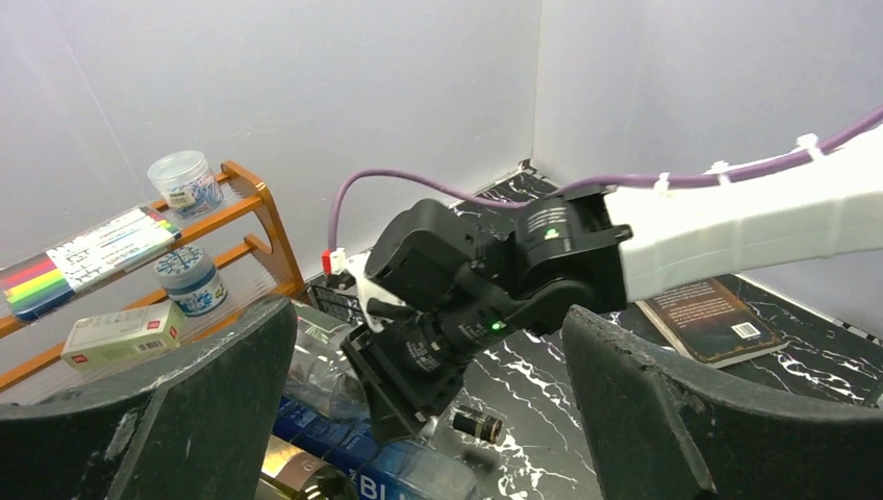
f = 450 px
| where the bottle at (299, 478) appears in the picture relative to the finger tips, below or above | below |
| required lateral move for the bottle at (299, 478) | left |
